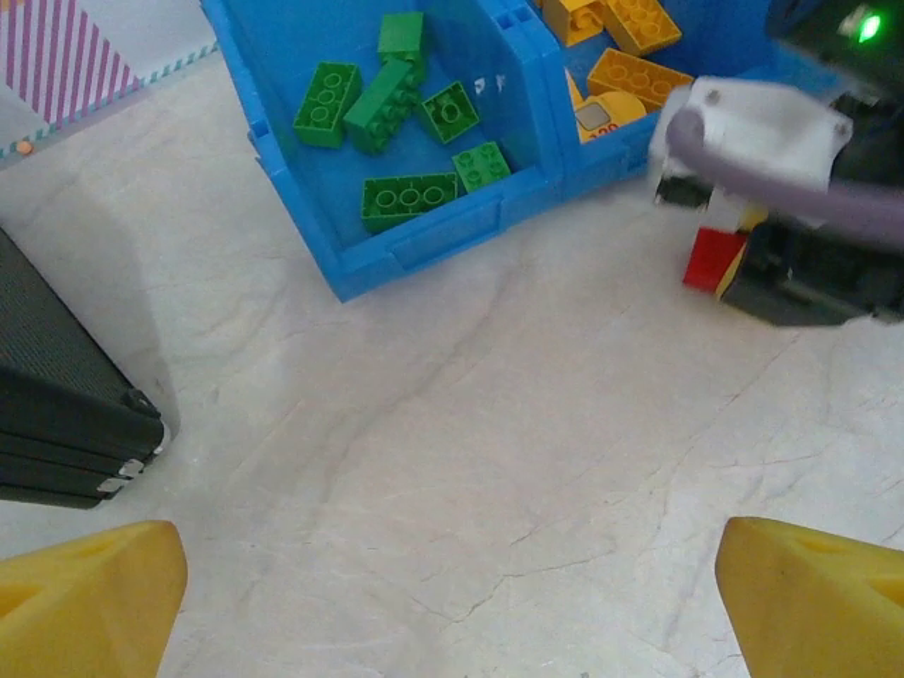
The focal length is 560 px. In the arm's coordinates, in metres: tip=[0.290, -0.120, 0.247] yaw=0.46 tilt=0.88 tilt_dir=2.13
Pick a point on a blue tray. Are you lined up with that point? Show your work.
Blue tray: at (495, 45)
Spot straight below the gripper: (497, 575)
Error right in the picture ~ 0.014 m
Error up in the picture ~ 0.267 m
Picture right, in the arm's axes = (cos(yaw), sin(yaw)) = (cos(0.46), sin(0.46)) = (0.896, 0.444)
Picture up, in the arm's axes = (-sin(yaw), cos(yaw)) = (-0.444, 0.896)
Move = error right * picture right + error up * picture up = 0.014 * (0.896, 0.444) + 0.267 * (-0.444, 0.896) = (-0.106, 0.245) m
Goal = tip + move = (0.290, -0.120) + (-0.106, 0.245) = (0.184, 0.125) m
Distance to move = sqrt((-0.106)**2 + 0.245**2) = 0.267 m
Lined up (within 0.02 m)? 0.267 >= 0.02, so no
